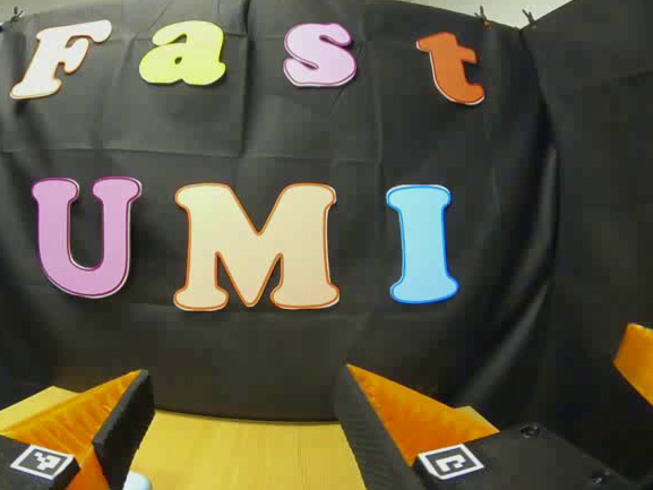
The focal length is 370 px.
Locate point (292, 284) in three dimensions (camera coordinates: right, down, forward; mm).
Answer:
(-70, 96, 761)

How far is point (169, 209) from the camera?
702 mm

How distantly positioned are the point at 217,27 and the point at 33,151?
0.575m

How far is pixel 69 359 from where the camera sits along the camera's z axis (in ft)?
2.167

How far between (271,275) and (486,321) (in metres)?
0.530

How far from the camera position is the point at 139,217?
68.7 centimetres

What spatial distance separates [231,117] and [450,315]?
721 mm

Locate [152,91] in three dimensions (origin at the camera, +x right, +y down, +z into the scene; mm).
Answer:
(-382, -399, 681)

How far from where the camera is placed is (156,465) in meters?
0.486

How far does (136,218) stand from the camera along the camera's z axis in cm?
68.5

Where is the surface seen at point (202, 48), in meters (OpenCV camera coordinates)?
(-0.274, -0.534, 0.705)

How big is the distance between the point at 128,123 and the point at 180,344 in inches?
22.71

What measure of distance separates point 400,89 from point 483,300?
1.979ft

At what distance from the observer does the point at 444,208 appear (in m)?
0.806

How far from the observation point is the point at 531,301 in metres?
0.783

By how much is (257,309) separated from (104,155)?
51.6 centimetres

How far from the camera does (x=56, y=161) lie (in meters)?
0.633

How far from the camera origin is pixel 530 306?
0.782 m
